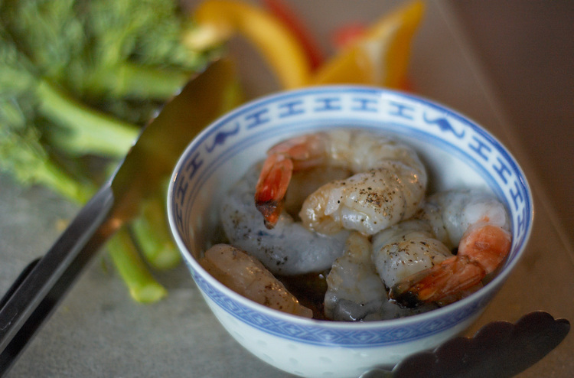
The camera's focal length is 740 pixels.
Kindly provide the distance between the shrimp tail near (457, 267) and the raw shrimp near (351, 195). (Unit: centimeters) Around 3.9 centimeters
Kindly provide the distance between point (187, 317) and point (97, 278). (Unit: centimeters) Around 4.1 centimeters
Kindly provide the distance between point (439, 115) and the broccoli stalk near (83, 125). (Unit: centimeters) Around 15.3 centimeters
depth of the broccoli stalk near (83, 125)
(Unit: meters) Around 0.314 meters
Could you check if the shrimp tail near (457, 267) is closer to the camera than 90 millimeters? No
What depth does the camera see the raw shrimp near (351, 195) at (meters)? Around 0.225 meters
